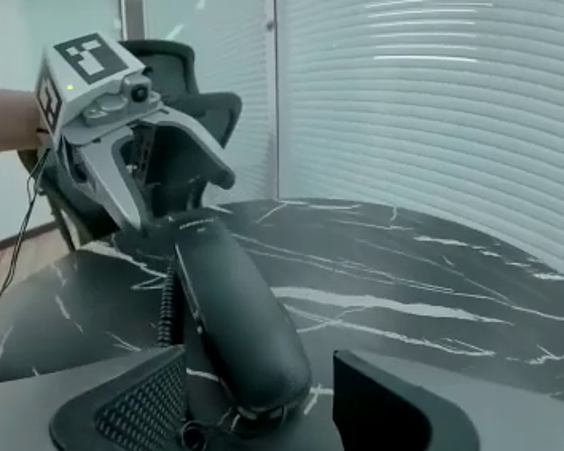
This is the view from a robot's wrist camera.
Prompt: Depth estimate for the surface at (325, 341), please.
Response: Approximately 17.8 centimeters.

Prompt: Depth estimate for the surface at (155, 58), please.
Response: Approximately 38.4 centimeters.

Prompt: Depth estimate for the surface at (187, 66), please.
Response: Approximately 46.8 centimeters.

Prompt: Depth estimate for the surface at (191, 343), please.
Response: Approximately 16.9 centimeters.

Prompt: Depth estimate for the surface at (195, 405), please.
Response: Approximately 12.7 centimeters.

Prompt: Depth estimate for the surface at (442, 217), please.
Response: Approximately 41.8 centimeters.

